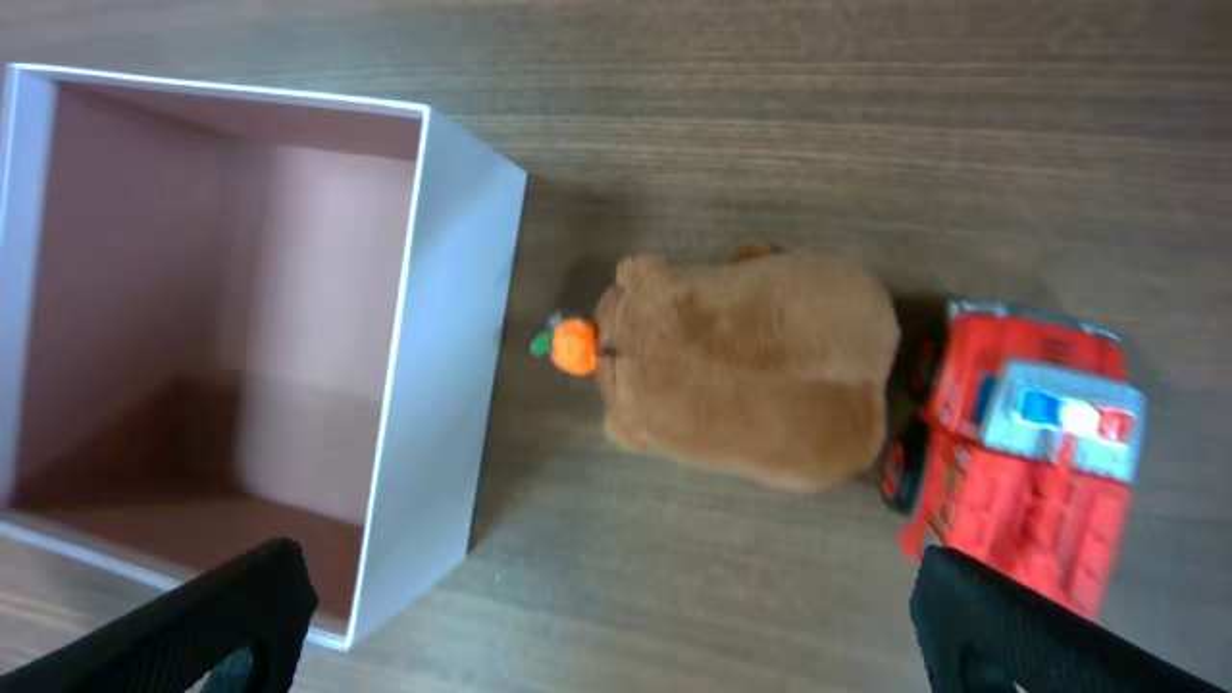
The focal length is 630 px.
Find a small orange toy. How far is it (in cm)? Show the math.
Position in the image: (566, 339)
Opposite edges: (550, 331), (597, 358)
Span in the image = sqrt((597 - 550)**2 + (358 - 331)**2) = 54 px
Actual span ~ 2.1 cm
Distance from the camera = focal length * actual span / span in the image = 630 * 2.1 / 54 = 24.5 cm
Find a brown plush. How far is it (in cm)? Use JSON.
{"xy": [751, 343], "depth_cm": 19.2}
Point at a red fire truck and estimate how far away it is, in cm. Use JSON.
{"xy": [1015, 449], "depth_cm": 18.9}
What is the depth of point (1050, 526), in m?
0.187
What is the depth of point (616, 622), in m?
0.289
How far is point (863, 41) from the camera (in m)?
0.260
